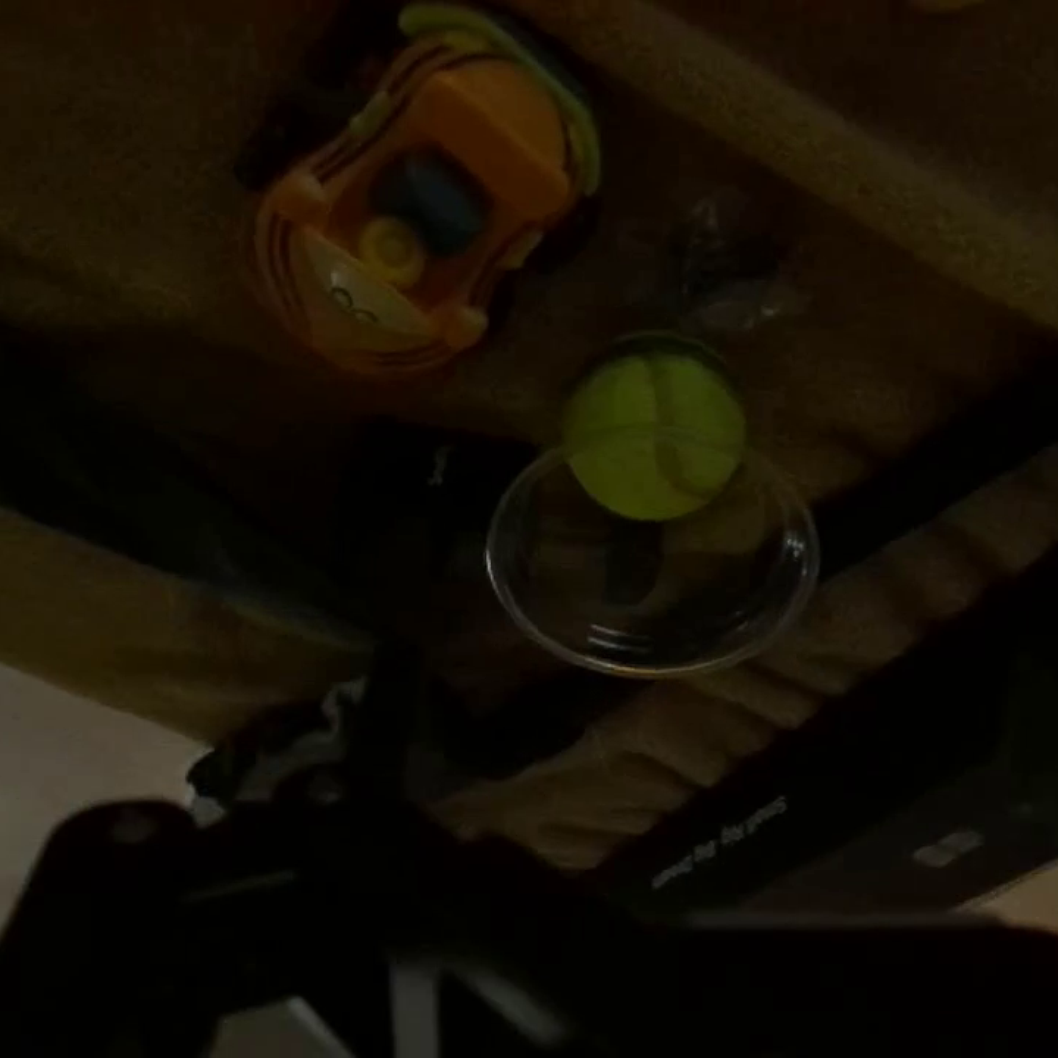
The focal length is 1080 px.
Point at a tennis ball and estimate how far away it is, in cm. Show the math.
Location: (654, 428)
Endpoints: (589, 494), (718, 372)
Apparent span = sqrt((718 - 589)^2 + (494 - 372)^2) = 178 px
Physical span ≈ 6.0 cm
Distance = focal length * physical span / apparent span = 1080 * 6.0 / 178 = 36.4 cm
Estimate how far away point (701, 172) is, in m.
0.334
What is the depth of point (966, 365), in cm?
37.3
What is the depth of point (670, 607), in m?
0.461
